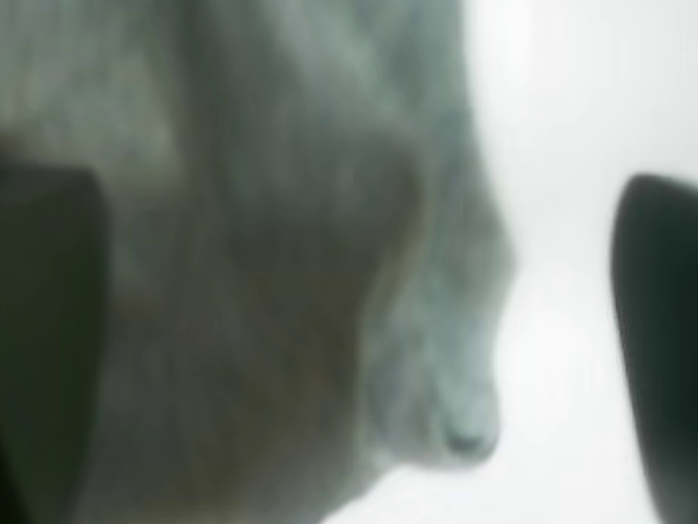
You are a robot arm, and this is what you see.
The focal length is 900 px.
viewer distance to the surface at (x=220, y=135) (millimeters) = 166
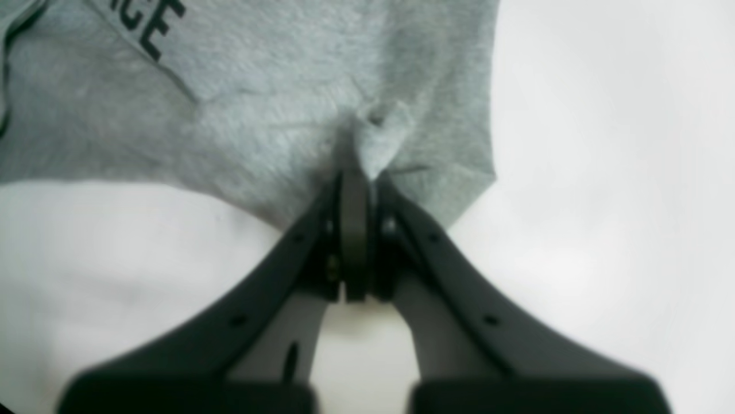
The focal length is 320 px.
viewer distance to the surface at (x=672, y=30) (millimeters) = 177
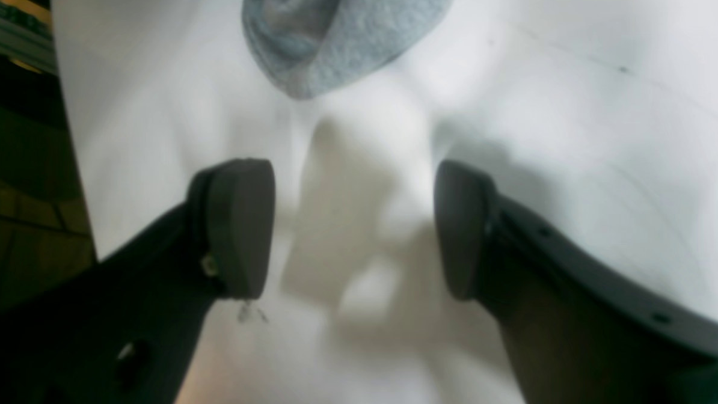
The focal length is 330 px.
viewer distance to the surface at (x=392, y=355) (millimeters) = 125
